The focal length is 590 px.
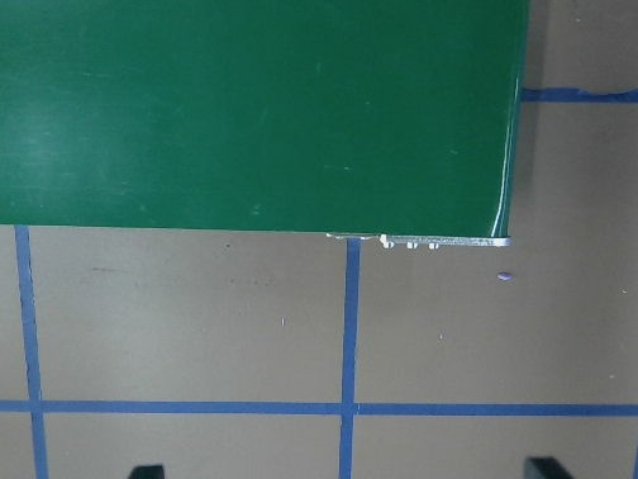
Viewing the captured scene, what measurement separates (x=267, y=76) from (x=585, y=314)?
11.58 inches

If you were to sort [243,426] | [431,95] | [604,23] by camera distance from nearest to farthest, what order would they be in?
[431,95]
[604,23]
[243,426]

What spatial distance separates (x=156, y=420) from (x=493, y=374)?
0.26 m

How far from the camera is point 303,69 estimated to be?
0.33 meters

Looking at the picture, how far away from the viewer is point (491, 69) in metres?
0.34

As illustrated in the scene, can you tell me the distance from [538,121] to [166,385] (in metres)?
0.33

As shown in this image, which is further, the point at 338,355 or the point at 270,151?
the point at 338,355

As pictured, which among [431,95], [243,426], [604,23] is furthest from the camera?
[243,426]

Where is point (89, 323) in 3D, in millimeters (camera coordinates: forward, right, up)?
(432, -172, -63)

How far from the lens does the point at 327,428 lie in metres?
0.46

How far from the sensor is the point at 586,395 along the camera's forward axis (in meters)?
0.46

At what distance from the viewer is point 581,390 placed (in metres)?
0.46

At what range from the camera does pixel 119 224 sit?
1.134 ft

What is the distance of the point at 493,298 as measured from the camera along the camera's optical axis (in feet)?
1.44

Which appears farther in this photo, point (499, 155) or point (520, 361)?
point (520, 361)

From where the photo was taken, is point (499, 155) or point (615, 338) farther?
point (615, 338)

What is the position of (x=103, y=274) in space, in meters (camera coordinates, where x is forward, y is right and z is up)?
(0.425, -0.159, -0.026)

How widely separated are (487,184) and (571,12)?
0.15 meters

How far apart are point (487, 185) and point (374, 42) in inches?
4.16

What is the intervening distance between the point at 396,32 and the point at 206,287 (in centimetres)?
22.0

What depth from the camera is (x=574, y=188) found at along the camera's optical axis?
425mm

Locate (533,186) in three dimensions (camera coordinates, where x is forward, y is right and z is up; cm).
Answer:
(42.3, 15.2, 3.7)

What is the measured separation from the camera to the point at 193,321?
1.425 ft
